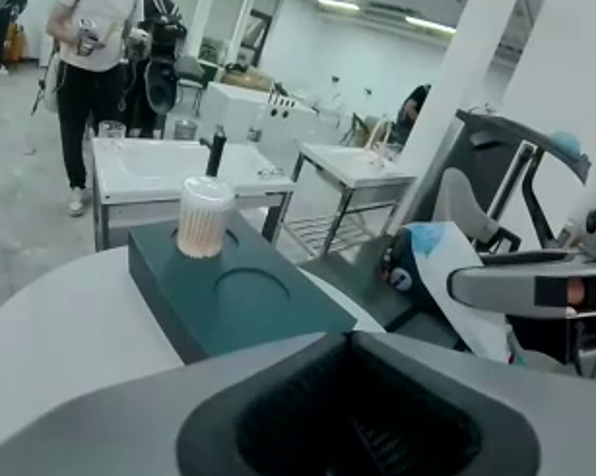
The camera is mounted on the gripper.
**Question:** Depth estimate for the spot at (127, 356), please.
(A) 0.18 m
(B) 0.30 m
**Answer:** (B)

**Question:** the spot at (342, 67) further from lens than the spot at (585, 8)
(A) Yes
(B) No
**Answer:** (A)

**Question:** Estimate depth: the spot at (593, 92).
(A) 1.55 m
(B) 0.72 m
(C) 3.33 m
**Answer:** (A)

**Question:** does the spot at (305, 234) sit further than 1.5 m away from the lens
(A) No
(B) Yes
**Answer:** (B)

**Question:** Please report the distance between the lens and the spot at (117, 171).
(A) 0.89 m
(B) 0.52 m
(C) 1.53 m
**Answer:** (A)

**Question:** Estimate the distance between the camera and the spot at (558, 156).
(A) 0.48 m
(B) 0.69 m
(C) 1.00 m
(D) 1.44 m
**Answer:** (C)

